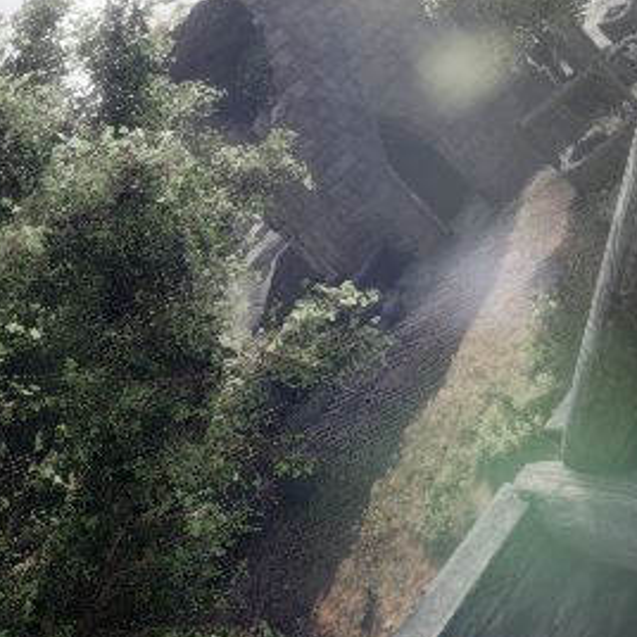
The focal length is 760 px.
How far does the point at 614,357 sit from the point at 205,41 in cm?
2089

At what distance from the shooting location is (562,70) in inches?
1309

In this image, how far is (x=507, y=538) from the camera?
384 cm

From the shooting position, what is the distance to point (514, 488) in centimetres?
404

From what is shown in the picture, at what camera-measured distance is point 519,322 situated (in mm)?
10420

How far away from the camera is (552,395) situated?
30.2ft

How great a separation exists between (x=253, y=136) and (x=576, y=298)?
42.4ft

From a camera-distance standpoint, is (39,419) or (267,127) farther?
(267,127)

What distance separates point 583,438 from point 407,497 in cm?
693

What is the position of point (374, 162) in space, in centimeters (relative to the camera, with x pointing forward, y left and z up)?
(1901, -143, 394)

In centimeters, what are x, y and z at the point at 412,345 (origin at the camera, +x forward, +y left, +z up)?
(1389, -173, -44)

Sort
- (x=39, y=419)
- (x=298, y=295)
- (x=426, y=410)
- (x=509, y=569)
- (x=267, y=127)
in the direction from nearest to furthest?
(x=509, y=569)
(x=39, y=419)
(x=426, y=410)
(x=267, y=127)
(x=298, y=295)

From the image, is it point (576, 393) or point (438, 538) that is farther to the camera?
point (438, 538)

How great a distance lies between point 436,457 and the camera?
33.4ft

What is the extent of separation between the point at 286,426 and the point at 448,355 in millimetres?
3995

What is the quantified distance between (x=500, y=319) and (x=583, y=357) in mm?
8999

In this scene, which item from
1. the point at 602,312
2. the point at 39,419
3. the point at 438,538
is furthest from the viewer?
the point at 438,538

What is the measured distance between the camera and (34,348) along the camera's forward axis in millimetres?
6644

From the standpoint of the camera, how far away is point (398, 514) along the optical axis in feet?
33.0

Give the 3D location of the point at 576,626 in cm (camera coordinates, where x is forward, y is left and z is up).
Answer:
(383, -126, -144)

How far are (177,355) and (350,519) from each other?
660cm

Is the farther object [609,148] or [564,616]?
[609,148]

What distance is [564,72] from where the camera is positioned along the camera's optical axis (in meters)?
33.3
